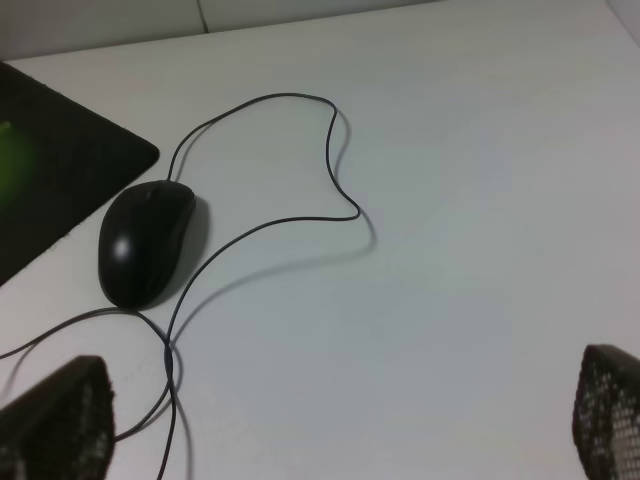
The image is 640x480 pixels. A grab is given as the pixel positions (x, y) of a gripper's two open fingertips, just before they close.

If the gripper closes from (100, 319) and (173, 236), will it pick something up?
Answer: No

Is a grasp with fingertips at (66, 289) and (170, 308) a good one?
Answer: No

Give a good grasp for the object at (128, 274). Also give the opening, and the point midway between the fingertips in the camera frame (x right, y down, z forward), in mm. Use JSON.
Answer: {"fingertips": [[97, 243], [195, 244]], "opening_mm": 77, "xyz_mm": [-136, 2, 472]}

